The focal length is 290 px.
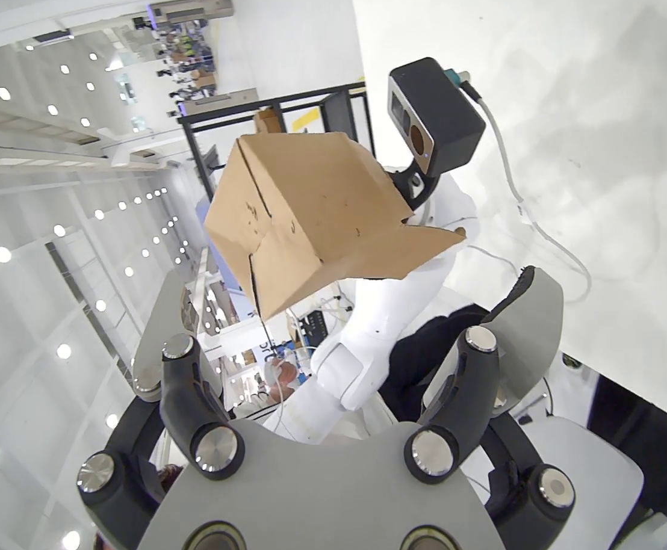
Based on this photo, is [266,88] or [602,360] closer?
[602,360]

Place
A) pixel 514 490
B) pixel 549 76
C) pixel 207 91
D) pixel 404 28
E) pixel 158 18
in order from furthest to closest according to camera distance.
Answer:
pixel 207 91 → pixel 158 18 → pixel 404 28 → pixel 549 76 → pixel 514 490

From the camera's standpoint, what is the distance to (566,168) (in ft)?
0.920

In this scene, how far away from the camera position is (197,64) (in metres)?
4.026

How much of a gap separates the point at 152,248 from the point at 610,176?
19.695 feet

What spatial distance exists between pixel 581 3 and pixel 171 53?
540.5cm

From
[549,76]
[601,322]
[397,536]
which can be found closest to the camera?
[397,536]

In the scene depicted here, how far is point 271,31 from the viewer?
8.395ft

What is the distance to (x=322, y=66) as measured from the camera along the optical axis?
191.9 centimetres

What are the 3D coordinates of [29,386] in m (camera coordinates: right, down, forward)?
(-3.000, 1.107, 2.781)

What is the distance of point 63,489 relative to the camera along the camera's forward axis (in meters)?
2.752

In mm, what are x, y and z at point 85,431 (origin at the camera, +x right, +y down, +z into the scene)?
(-2782, 1756, 3249)

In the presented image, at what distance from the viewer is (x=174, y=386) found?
7.8cm

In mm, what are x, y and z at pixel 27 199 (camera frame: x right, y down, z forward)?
(-3625, -876, 3200)

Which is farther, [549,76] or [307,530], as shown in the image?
[549,76]

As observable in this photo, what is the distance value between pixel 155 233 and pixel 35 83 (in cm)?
263.5

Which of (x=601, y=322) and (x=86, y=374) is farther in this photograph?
(x=86, y=374)

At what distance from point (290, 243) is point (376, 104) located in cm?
53.2

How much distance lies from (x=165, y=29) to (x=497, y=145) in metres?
5.096

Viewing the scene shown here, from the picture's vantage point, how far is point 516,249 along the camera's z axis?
38.5cm

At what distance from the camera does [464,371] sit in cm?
7.6

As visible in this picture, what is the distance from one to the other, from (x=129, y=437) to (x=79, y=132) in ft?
18.660

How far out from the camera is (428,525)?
5.1cm
